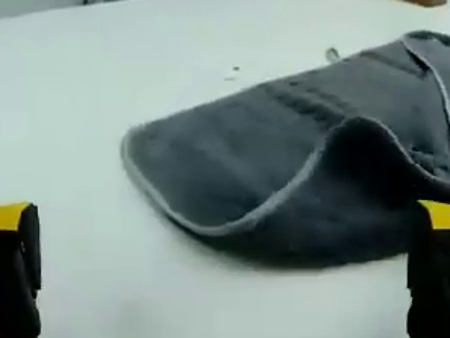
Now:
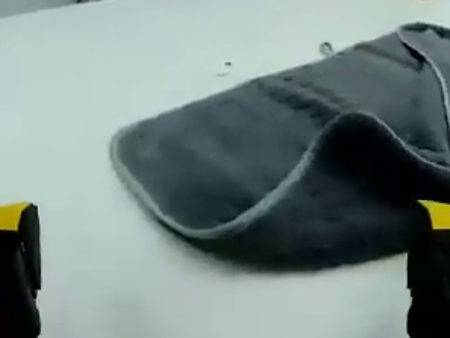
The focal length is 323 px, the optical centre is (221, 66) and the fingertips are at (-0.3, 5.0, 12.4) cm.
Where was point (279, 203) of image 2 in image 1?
[286, 203]
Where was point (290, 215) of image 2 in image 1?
[298, 213]
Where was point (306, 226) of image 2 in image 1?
[312, 225]
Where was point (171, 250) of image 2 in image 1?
[181, 248]
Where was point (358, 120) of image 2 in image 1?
[363, 125]
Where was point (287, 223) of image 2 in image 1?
[295, 220]
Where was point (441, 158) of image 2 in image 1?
[443, 163]
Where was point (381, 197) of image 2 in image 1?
[382, 199]
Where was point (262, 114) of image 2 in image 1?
[270, 117]
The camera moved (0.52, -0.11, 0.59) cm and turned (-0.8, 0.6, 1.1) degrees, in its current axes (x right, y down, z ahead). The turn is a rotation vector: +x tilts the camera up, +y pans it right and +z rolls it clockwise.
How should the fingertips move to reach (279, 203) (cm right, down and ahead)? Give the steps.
Match in image 1: (286, 203)
Lens distortion: too large to triangulate
Depth ≈ 19.2 cm
Right of the camera ≈ 3.7 cm
Down from the camera ≈ 8.8 cm
Offset = (right, down, depth) − fingertips = (3.7, 8.8, 19.2) − (-0.3, 5.0, 12.4) = (4.0, 3.8, 6.8) cm
Between the fingers? no
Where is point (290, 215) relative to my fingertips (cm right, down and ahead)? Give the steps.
Match in image 1: (298, 213)
Lens distortion: too large to triangulate
Depth ≈ 18.1 cm
Right of the camera ≈ 4.2 cm
Down from the camera ≈ 9.2 cm
Offset = (right, down, depth) − fingertips = (4.2, 9.2, 18.1) − (-0.3, 5.0, 12.4) = (4.5, 4.2, 5.7) cm
Between the fingers? no
